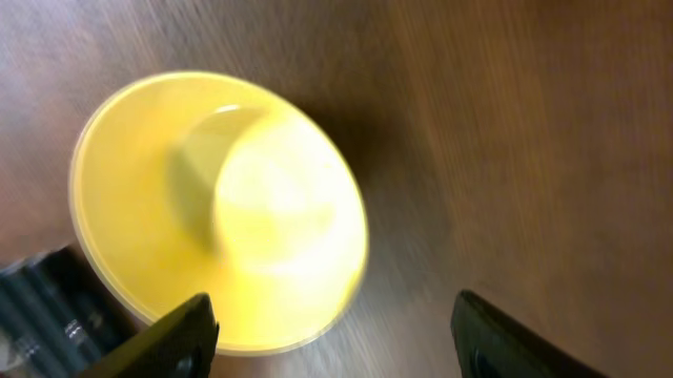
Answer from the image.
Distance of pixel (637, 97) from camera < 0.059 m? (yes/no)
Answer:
No.
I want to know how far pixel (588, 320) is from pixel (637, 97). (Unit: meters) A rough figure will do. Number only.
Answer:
0.11
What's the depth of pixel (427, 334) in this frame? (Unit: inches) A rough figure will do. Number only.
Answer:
8
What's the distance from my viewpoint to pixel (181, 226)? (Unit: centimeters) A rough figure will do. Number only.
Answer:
19
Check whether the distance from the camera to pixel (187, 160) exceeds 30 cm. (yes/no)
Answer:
No.
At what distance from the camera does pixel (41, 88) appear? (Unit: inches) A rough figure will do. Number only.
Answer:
7
